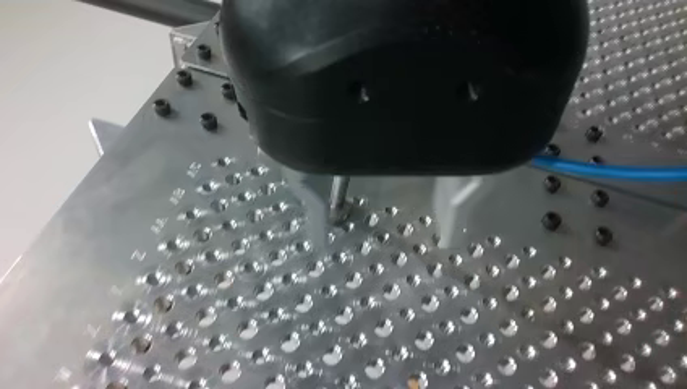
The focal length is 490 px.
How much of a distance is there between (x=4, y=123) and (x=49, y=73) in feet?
0.182

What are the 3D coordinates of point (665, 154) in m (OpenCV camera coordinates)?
(0.222, -0.035, 0.346)

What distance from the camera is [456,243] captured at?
0.894 ft

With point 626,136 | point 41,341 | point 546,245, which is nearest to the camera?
point 41,341

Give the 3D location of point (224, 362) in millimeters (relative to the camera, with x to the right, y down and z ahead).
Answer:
(-54, 68, 215)

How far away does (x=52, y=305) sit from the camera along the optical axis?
22.0 centimetres

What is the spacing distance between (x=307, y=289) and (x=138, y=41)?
0.866 ft

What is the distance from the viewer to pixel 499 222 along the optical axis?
28.6cm

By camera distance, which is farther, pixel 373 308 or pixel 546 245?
pixel 546 245

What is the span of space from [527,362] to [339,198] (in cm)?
12.2

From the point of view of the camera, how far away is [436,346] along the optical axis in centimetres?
23.4

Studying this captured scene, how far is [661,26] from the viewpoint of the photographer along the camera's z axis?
0.460 m

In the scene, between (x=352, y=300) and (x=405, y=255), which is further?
(x=405, y=255)

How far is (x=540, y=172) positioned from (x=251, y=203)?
183 millimetres

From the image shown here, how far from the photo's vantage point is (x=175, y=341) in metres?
0.218

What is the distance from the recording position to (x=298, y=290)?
0.241 m

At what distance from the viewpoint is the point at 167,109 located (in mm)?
300

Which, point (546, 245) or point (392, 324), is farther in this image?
point (546, 245)

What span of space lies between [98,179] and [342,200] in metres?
0.131

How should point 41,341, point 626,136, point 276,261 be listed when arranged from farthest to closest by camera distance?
point 626,136 > point 276,261 > point 41,341

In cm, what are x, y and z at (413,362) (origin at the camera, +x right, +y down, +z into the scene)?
(3.1, 7.2, 22.8)

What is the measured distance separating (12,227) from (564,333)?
28.6 cm

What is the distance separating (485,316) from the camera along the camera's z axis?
248 millimetres
